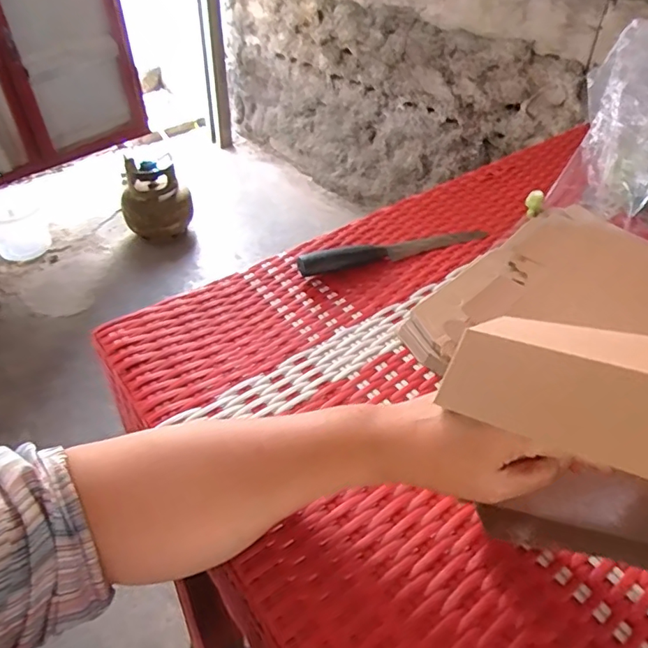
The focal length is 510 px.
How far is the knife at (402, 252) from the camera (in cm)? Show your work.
Opposite edges: (297, 266), (487, 233)
Real size parallel to the image plane ≈ 22.8 cm
Size in the image = √((487 - 297)² + (266 - 233)²) = 193 px
Depth = focal length × real size / size in the image = 510 × 22.8 / 193 = 60.2 cm
